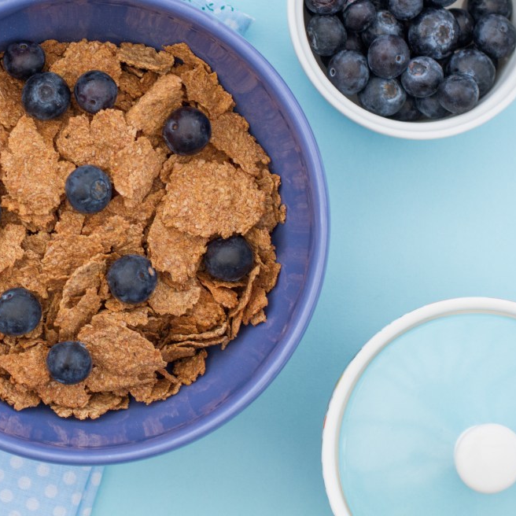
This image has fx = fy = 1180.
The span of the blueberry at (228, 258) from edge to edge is 16 millimetres.
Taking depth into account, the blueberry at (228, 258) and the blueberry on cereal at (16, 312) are 67 millimetres apart.
